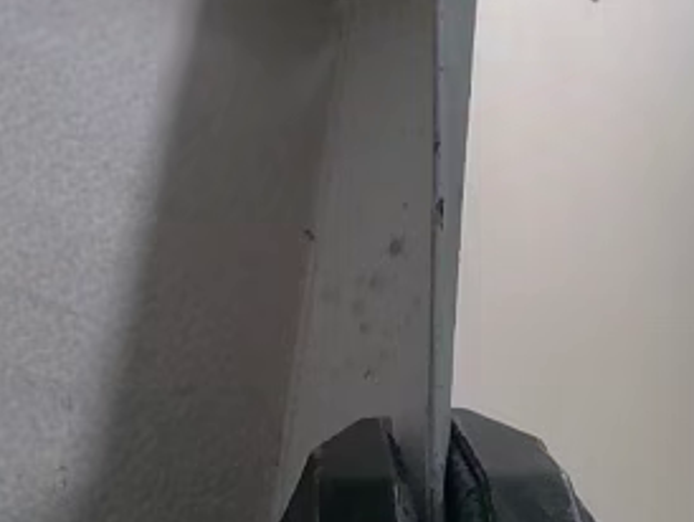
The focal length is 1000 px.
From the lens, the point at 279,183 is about 14 centimeters away.
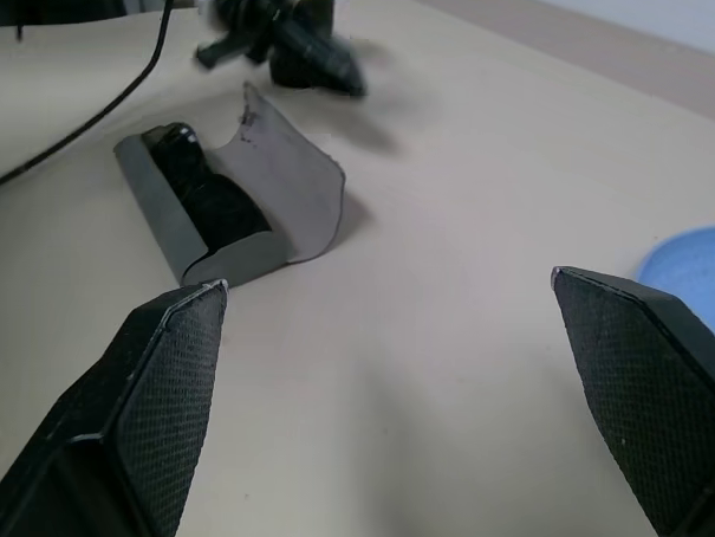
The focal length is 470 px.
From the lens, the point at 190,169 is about 30 centimeters away.
